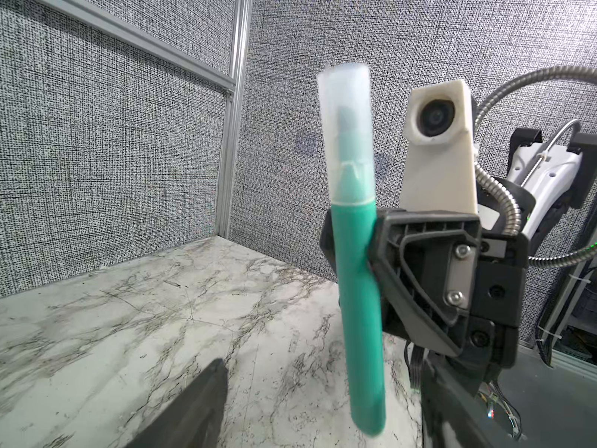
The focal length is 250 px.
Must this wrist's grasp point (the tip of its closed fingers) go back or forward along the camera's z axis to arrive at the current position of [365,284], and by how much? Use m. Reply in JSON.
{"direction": "back", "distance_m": 0.017}

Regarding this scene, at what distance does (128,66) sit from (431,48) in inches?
27.70

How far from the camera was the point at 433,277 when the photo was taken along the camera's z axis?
0.358ft

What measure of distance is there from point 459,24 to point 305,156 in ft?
1.595

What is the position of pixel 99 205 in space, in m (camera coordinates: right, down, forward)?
(-0.449, -0.039, 0.614)

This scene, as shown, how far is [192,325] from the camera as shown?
479 millimetres

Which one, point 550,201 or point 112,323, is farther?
point 112,323

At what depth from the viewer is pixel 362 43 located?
0.665 meters

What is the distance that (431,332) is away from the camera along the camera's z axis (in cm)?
9.4

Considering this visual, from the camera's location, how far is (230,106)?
855mm

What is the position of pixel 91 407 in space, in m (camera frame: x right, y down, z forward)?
(-0.250, 0.209, 0.326)

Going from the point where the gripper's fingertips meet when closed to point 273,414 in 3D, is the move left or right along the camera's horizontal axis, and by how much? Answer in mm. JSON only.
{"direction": "left", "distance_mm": 42}

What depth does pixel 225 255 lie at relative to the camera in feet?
2.501

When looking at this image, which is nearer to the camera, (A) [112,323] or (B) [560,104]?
(A) [112,323]

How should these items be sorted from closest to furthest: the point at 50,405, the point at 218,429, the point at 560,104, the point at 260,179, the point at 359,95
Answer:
the point at 359,95 < the point at 218,429 < the point at 50,405 < the point at 560,104 < the point at 260,179

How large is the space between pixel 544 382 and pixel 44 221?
1.067m

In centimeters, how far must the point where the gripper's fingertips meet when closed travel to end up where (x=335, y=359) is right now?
40.9

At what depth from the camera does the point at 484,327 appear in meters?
0.113

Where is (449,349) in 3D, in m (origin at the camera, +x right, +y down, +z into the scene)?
(0.065, 0.050, 0.100)

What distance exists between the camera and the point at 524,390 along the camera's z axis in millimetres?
450

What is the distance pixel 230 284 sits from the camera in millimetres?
626

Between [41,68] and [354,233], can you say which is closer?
[354,233]

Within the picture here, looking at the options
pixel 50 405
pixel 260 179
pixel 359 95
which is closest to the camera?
pixel 359 95

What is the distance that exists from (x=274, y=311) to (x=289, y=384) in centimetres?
17.6

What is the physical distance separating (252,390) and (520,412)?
0.468 metres

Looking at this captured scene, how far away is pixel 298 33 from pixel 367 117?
2.723 feet

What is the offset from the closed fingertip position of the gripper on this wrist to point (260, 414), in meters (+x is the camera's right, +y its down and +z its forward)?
(-0.059, 0.191, 0.248)
